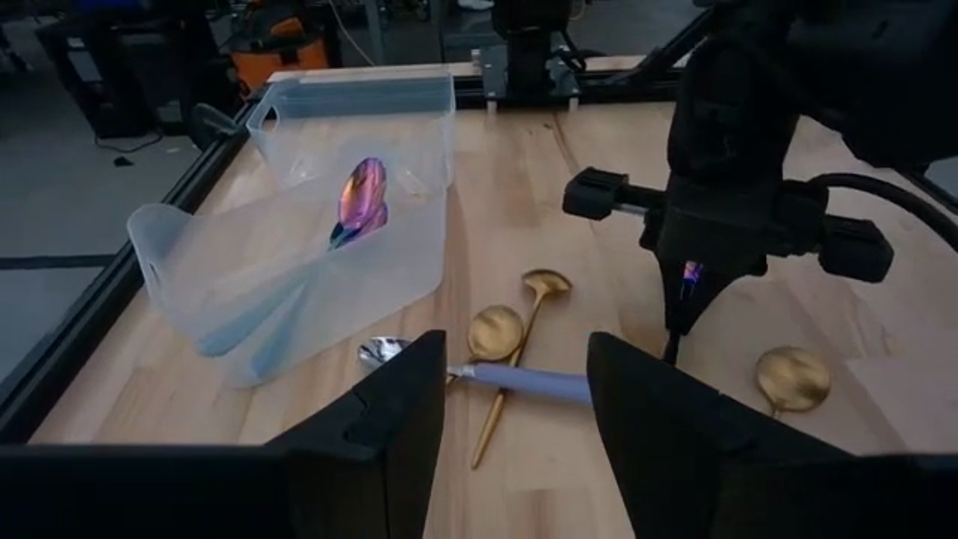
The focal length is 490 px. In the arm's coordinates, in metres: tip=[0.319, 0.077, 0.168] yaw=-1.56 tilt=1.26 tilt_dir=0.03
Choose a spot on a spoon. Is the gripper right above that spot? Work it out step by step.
Spoon: at (794, 379)
Spot straight below the gripper: below the picture
Gap right in the picture ≈ 0.171 m
Gap up in the picture ≈ 0.119 m
Picture right, in the arm's axes = (cos(yaw), sin(yaw)) = (cos(-1.56), sin(-1.56)) = (0.011, -1.000)
Picture up, in the arm's axes = (-sin(yaw), cos(yaw)) = (1.000, 0.011)
Move = gap right × picture right + gap up × picture up = 0.171 × (0.011, -1.000) + 0.119 × (1.000, 0.011) = (0.121, -0.170) m
Goal = tip + move = (0.319, 0.077) + (0.121, -0.170) = (0.440, -0.093) m
Length of the move = √(0.121² + (-0.170)²) = 0.209 m
Lined up (within 0.02 m)? 0.209 ≥ 0.02, so no
